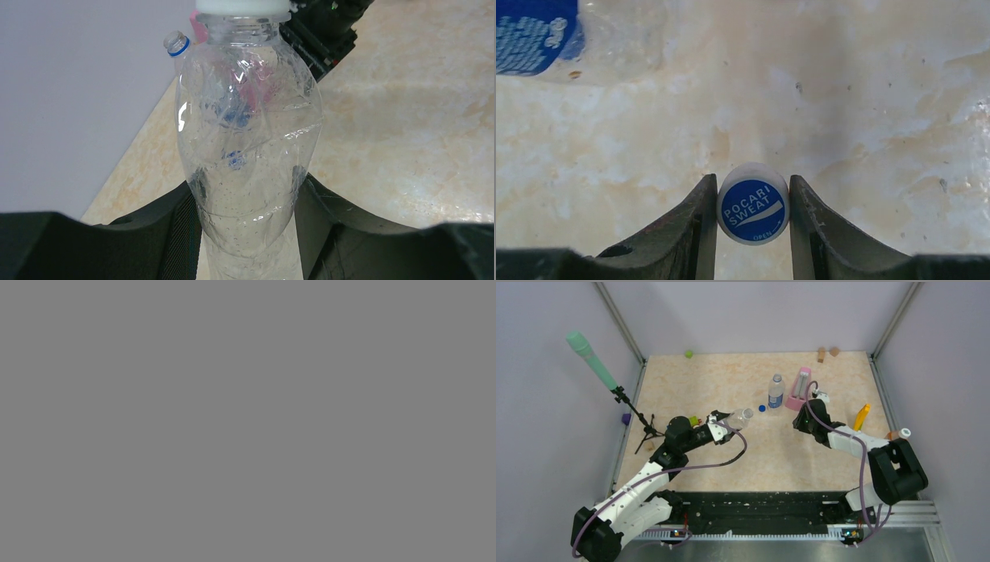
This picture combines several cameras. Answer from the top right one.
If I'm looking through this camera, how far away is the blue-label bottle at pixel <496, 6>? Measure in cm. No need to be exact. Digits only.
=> 12
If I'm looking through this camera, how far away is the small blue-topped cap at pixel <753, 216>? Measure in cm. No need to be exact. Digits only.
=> 13
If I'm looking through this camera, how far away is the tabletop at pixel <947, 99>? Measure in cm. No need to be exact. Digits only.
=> 15
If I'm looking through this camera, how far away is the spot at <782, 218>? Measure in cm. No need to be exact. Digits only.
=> 13
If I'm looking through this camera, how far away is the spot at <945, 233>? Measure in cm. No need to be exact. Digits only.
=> 16
